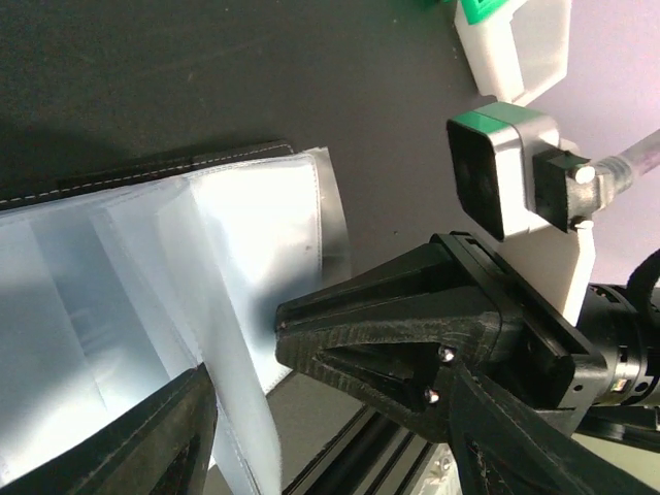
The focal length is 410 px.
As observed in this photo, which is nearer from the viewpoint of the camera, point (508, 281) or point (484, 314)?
point (484, 314)

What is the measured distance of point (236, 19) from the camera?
0.521ft

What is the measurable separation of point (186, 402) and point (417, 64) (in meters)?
0.291

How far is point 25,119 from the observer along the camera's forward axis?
10.3cm

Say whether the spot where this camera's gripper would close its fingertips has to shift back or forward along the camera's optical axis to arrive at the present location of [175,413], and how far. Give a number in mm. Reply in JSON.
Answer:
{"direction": "back", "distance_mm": 24}

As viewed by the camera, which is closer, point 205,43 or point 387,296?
point 205,43

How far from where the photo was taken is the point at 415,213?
0.299 metres

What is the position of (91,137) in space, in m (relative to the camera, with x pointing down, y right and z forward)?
(-0.033, -0.070, 0.116)

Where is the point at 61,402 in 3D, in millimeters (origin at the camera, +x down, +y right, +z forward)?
(39, -69, 102)

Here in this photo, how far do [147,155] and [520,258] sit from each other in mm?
145

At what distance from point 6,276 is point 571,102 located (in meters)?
0.696

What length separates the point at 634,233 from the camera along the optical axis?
0.587m

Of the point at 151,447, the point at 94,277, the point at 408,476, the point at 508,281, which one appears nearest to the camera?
the point at 151,447

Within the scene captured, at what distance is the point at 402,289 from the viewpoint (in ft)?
0.572

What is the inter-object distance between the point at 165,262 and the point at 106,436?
0.067 metres

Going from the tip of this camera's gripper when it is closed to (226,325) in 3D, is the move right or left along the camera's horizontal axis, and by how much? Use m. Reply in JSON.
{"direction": "left", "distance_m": 0.037}

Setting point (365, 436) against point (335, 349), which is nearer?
point (335, 349)

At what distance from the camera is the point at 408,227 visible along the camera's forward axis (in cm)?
29.0

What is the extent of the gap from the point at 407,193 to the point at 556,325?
6.47 inches

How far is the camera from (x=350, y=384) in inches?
6.33

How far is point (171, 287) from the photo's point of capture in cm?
12.3

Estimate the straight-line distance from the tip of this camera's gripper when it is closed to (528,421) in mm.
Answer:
44

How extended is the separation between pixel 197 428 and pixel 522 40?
486 millimetres

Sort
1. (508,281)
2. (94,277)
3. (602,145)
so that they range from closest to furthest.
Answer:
(94,277), (508,281), (602,145)

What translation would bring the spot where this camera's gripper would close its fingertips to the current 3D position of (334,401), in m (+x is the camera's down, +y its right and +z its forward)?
(0.049, 0.001, 0.123)

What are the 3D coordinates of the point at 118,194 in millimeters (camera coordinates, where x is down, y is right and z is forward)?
(-16, -59, 111)

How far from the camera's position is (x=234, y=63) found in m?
0.159
